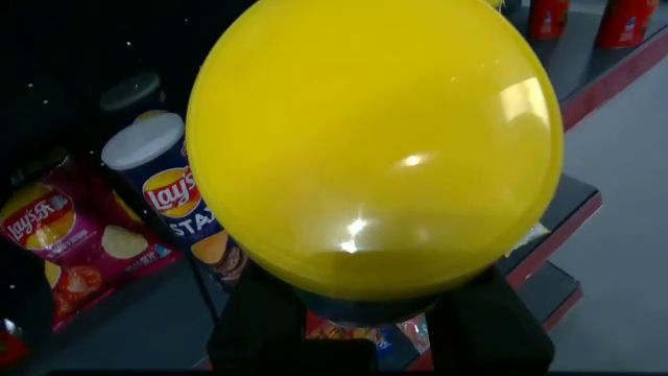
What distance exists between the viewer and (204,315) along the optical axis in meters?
0.395

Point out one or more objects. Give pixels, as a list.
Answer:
- yellow-lidded can (371,146)

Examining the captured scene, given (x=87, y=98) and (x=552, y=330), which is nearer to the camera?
(x=87, y=98)

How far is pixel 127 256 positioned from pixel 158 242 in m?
0.040

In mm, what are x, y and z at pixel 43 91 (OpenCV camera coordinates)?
(-368, -126, 431)

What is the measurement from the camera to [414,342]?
706mm

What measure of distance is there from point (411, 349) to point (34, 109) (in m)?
0.738

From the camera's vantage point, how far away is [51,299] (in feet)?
1.541

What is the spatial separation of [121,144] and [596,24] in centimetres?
82.9

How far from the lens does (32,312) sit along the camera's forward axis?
46.1cm

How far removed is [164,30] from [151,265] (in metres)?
0.318

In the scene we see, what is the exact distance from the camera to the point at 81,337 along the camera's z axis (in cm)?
41.5

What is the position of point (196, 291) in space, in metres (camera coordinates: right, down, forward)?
(-0.171, 0.124, 0.425)

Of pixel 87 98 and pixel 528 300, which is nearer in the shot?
pixel 87 98

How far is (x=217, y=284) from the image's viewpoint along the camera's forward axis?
425mm

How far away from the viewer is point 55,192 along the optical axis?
0.408 metres

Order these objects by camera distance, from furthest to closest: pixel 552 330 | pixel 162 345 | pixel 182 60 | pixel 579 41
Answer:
pixel 552 330 → pixel 579 41 → pixel 182 60 → pixel 162 345

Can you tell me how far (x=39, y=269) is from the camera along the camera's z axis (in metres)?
0.505
